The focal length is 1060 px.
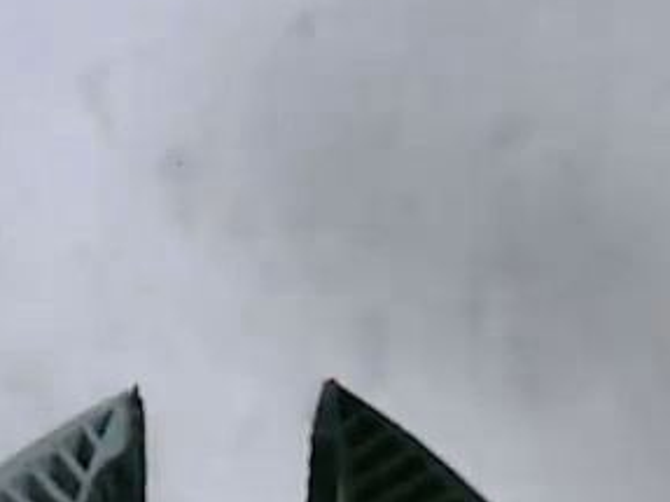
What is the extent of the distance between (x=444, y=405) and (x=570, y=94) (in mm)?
63

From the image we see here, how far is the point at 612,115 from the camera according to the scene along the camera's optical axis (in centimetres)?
19.8

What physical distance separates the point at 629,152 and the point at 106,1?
0.348ft

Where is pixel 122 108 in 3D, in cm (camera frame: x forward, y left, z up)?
(20.3, 4.1, 2.8)

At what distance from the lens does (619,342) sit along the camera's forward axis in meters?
0.182

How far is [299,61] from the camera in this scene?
0.205m

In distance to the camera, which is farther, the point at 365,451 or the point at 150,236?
the point at 150,236

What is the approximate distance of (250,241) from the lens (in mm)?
190

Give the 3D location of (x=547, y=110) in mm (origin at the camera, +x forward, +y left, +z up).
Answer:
(199, -38, 25)

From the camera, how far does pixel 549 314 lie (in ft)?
0.604

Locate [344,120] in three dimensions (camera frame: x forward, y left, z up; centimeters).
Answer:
(19.9, -0.2, 2.4)

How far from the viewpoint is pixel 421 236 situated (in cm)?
19.0

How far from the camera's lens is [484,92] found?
201 mm

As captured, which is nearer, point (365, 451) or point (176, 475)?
point (365, 451)

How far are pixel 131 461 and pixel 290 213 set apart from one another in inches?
3.04

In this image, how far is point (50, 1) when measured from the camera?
0.709 feet

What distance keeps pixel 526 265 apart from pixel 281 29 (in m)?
0.066

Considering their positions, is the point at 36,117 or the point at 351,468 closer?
the point at 351,468

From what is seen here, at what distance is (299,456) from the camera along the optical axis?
175 mm

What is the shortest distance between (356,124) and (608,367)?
61mm

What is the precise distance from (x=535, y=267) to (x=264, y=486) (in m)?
0.059
